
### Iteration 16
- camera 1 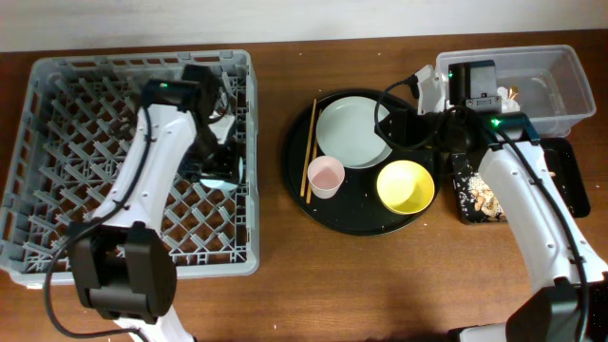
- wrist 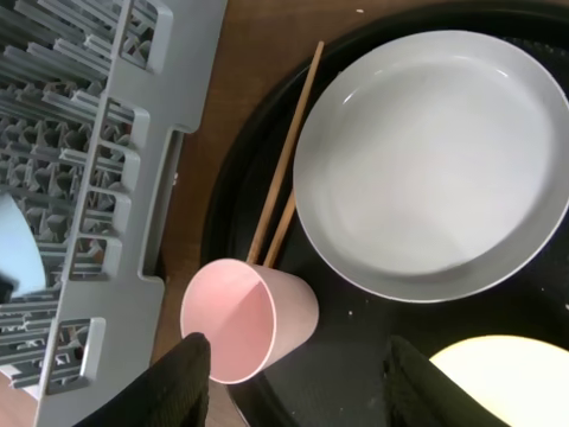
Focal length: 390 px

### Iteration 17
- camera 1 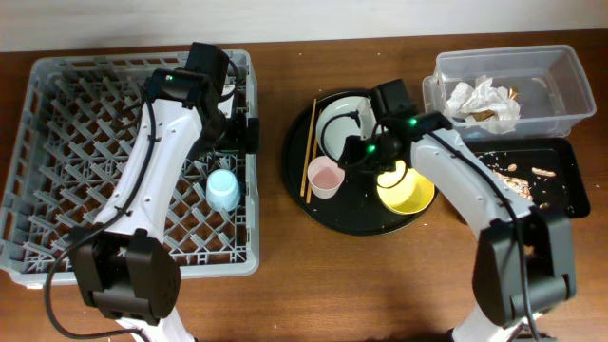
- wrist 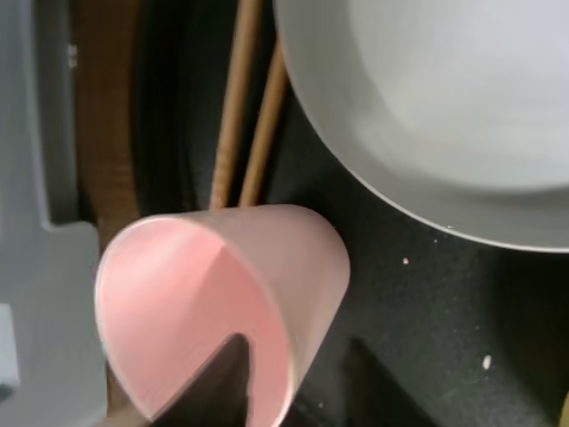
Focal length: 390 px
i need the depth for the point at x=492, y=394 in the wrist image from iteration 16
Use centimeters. 22.4
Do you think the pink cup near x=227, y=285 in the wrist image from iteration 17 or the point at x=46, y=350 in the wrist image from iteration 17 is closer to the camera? pink cup near x=227, y=285 in the wrist image from iteration 17
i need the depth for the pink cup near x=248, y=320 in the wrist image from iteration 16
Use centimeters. 28.2
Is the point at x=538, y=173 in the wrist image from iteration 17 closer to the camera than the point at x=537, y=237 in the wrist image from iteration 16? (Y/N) Y.
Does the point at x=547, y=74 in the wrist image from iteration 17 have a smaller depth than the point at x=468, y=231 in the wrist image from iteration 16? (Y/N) Y.
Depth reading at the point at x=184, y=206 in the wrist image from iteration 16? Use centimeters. 39.7
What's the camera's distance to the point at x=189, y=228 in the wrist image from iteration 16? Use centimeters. 38.9
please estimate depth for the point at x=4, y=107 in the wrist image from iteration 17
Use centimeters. 19.8
